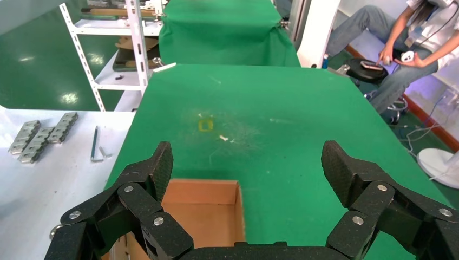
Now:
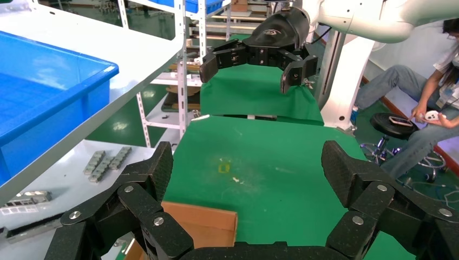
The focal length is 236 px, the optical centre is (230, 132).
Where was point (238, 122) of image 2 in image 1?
[214, 69]
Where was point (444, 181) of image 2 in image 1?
[406, 122]
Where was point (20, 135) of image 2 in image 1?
out of view
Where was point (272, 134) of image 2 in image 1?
[257, 80]
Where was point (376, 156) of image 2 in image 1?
hidden
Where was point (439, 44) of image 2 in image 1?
out of view
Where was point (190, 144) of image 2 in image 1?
[156, 99]
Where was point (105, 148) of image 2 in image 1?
[38, 117]
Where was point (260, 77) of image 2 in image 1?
[229, 19]
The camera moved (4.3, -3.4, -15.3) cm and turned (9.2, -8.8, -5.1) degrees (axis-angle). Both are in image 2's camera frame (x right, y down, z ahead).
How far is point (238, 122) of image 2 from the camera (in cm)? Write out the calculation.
In image 1: (214, 69)
Lens distortion: small
With the camera's turn undone = (214, 69) rotated by (-9.2, 8.8, 5.1) degrees = (254, 109)
Shift in x = 254 − 238 = 16 px
Pixels from centre = 254 − 230 = 24 px
Depth = (focal length × move right − pixels from centre × move ahead) ÷ shift = (236 × 4.3 − 24 × (-15.3)) ÷ 16 = (1014.8 − (-367.2)) ÷ 16 = 1382 ÷ 16 = 86.4 cm
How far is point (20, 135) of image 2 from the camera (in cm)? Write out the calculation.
In image 1: out of view, so can't triangulate
Estimated depth ≈ 22.9 cm
